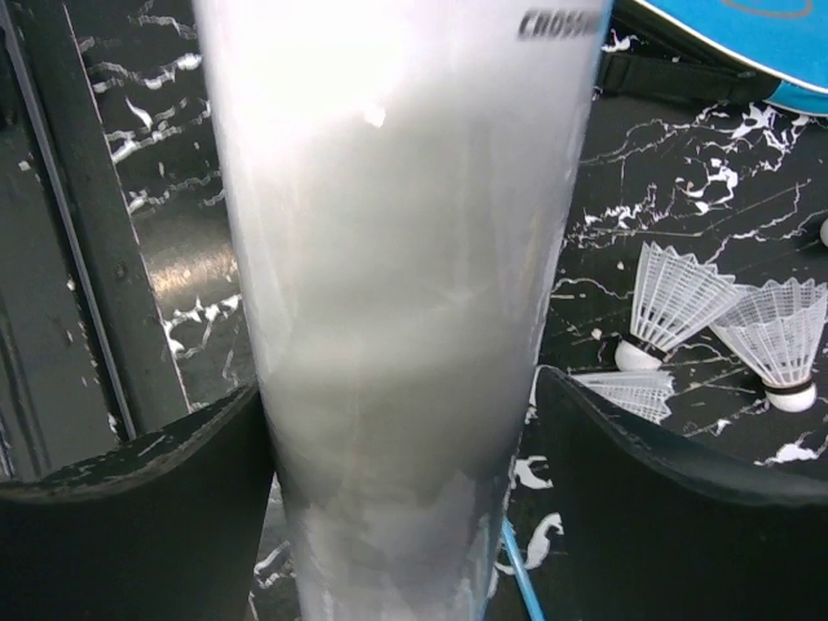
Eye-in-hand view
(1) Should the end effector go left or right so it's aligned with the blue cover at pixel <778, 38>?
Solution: Right.
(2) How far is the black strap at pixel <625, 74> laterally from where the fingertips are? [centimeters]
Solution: Right: 14.5 centimeters.
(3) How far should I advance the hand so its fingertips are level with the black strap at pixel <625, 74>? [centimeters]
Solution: 26.8 centimeters.
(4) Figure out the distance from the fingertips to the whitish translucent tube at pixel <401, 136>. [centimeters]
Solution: 9.7 centimeters.
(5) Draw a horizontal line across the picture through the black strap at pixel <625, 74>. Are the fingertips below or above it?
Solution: Below.
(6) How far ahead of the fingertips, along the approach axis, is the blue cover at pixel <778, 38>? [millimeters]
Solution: 276 millimeters.
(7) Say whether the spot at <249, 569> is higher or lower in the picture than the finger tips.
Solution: Lower.
